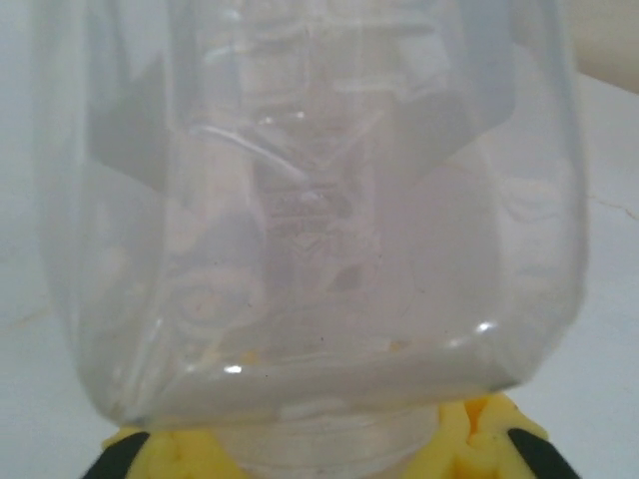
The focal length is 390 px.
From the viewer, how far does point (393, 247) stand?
0.143 meters

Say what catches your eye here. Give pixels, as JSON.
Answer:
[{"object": "clear plastic bottle", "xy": [310, 220]}]

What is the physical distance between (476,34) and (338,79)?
0.072 meters

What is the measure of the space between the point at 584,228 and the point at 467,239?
0.163 ft

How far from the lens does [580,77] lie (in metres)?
0.172

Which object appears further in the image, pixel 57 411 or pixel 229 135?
pixel 229 135

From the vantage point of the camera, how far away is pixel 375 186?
0.148 meters

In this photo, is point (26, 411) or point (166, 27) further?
point (166, 27)

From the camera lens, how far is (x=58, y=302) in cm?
11.7

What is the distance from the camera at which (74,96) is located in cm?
14.1

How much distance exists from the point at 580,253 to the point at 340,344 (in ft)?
0.332

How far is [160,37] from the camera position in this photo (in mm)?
160

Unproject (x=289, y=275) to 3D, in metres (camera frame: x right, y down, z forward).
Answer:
(-0.011, 0.013, 0.135)

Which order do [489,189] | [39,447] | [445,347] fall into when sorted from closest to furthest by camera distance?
[39,447]
[445,347]
[489,189]

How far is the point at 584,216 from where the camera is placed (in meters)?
0.156

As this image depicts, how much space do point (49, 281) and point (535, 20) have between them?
8.80 inches

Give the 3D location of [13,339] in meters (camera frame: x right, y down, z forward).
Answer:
(-0.088, 0.029, 0.112)

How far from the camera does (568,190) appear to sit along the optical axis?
159mm
